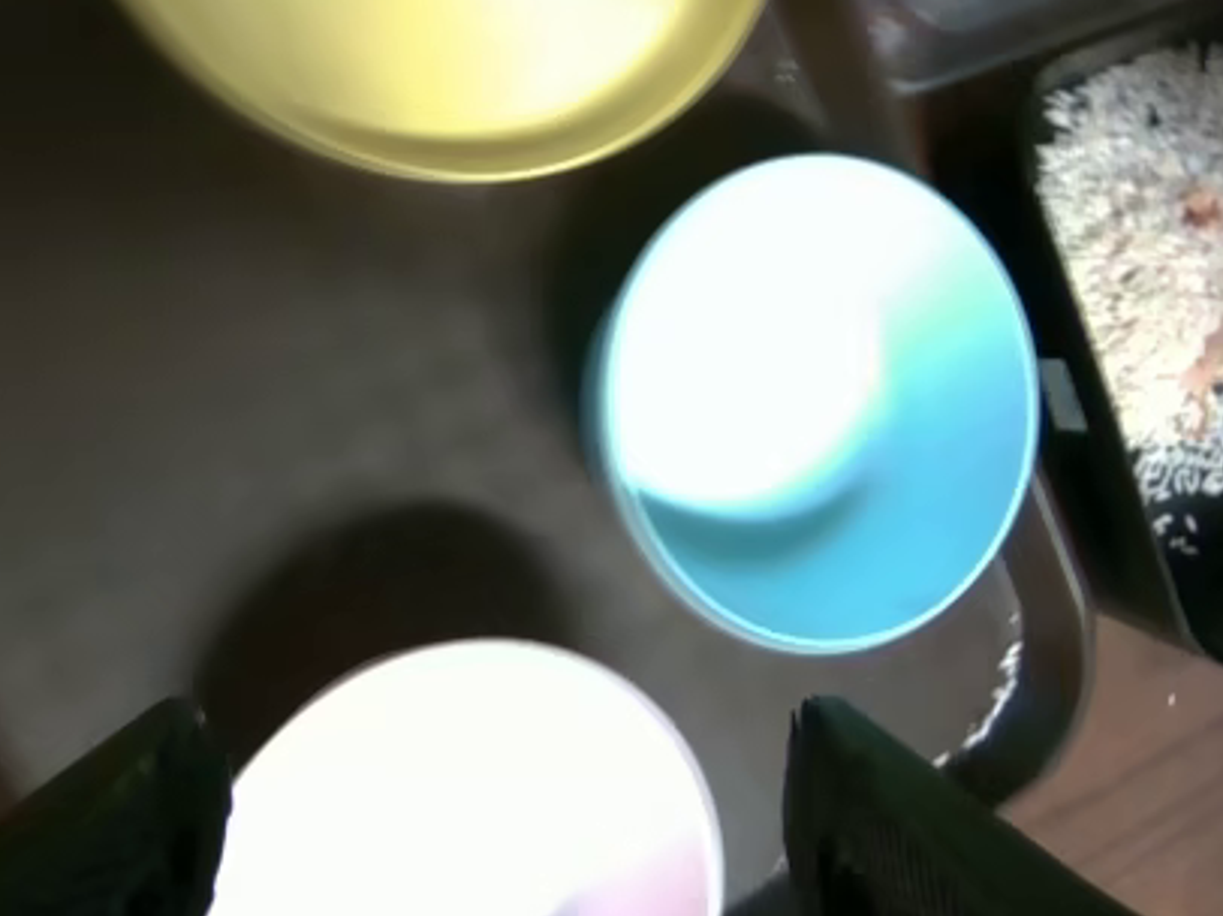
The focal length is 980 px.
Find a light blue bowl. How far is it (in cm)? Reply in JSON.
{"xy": [820, 567], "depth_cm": 26.7}
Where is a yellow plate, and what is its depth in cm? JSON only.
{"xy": [459, 16], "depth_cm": 25.8}
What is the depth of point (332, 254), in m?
0.251
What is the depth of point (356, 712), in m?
0.220
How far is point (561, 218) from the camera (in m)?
0.268
